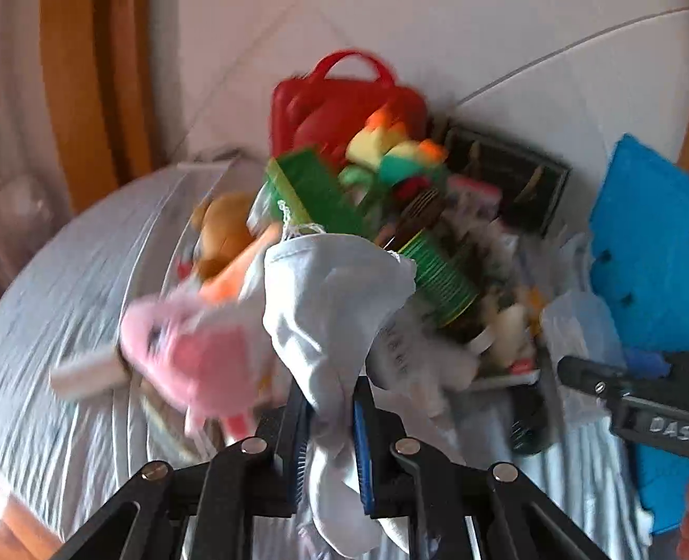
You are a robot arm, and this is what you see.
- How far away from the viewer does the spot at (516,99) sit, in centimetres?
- Around 59.3 cm.
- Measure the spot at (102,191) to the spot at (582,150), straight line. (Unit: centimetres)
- Roughly 143.6 cm.
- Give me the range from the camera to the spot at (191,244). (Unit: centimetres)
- Maybe 47.6 cm.
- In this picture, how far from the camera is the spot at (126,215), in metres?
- I'd estimate 0.553 m.
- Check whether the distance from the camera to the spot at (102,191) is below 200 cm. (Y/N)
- Y.
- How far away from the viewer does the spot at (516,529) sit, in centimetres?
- It's 4.1 cm away.
